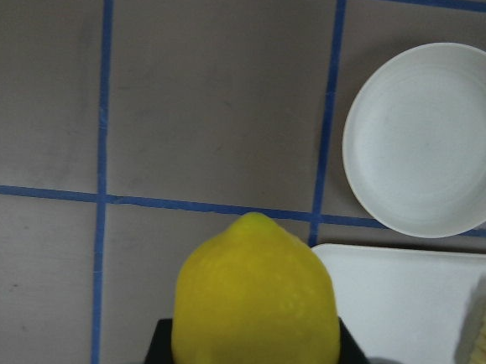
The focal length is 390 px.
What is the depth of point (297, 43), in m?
0.41
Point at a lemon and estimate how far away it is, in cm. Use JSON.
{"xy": [255, 320], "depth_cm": 12.5}
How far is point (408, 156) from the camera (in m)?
0.42
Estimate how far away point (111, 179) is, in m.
0.43
